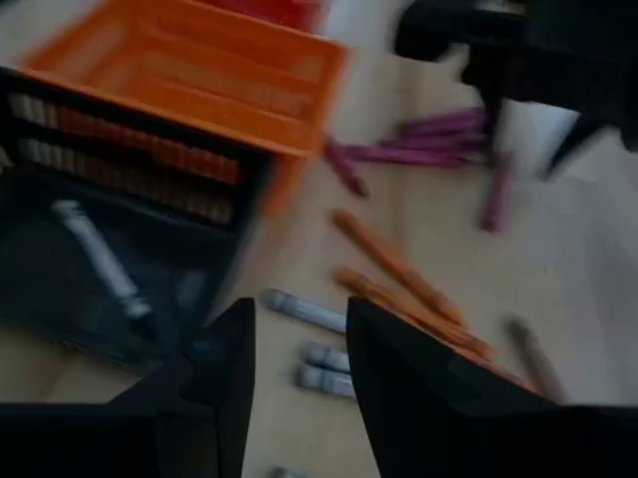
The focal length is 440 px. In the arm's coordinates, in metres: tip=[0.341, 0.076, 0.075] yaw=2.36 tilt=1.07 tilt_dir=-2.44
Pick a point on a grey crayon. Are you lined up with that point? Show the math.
Grey crayon: at (103, 261)
Where the gripper would land if it went straight down: (252, 425)
Gap right in the picture ≈ -0.073 m
Gap up in the picture ≈ 0.067 m
Picture right, in the arm's axes = (cos(yaw), sin(yaw)) = (cos(2.36), sin(2.36)) = (-0.710, 0.704)
Picture up, in the arm's axes = (-sin(yaw), cos(yaw)) = (-0.704, -0.710)
Move = gap right × picture right + gap up × picture up = -0.073 × (-0.710, 0.704) + 0.067 × (-0.704, -0.710) = (0.005, -0.099) m
Goal = tip + move = (0.341, 0.076) + (0.005, -0.099) = (0.346, -0.023) m
Length of the move = √(0.005² + (-0.099)²) = 0.099 m
Lined up (within 0.02 m)? 0.099 ≥ 0.02, so no
